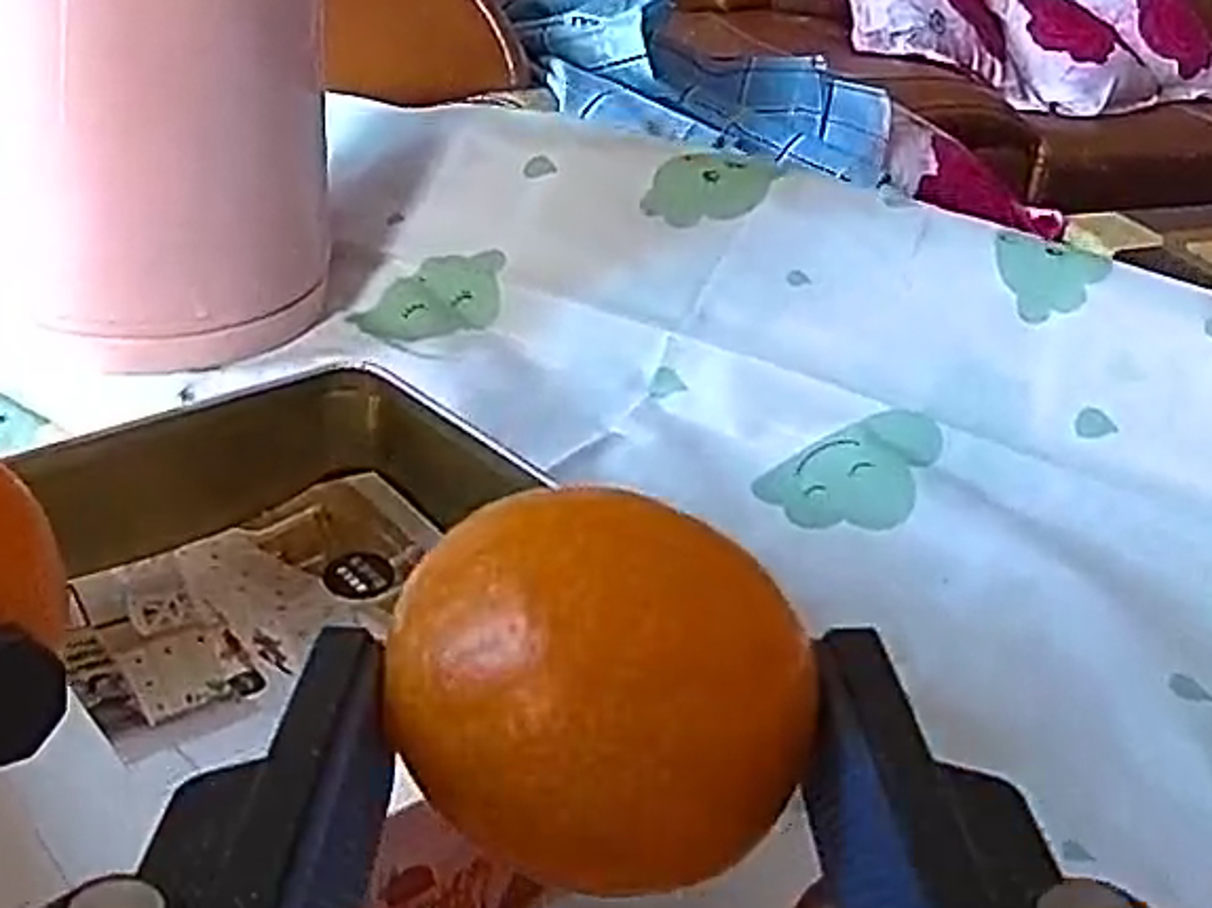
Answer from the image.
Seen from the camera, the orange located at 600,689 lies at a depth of 0.100m.
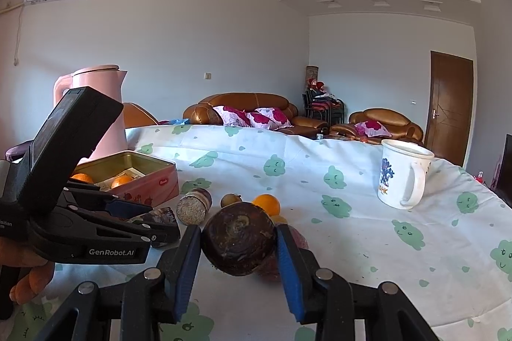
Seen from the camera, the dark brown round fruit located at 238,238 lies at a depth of 0.108m.
